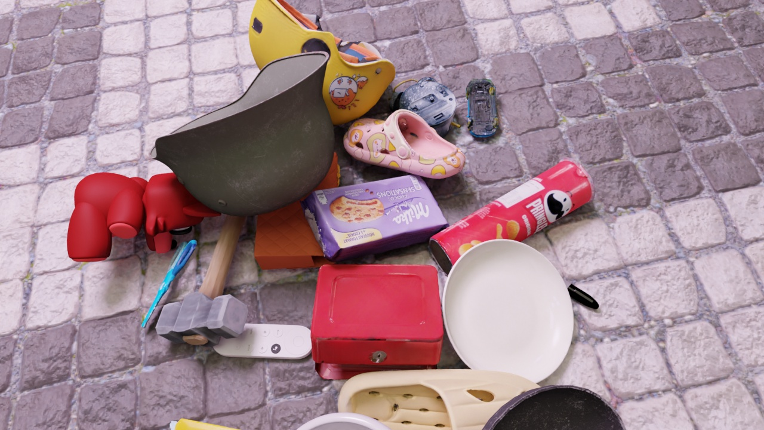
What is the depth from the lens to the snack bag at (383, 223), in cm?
74.7
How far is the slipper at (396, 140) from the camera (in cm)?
80.1
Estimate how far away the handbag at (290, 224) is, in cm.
78.7
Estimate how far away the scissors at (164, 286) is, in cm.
74.4
